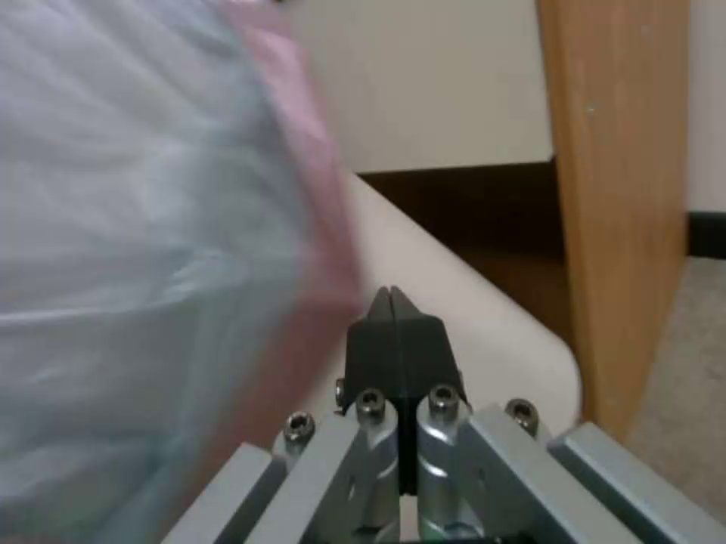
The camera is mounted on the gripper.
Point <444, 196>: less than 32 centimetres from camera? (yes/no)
no
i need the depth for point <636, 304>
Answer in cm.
38.0
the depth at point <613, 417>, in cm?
36.1
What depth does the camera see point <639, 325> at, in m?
0.390
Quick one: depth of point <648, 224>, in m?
0.387
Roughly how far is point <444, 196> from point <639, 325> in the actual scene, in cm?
44.0
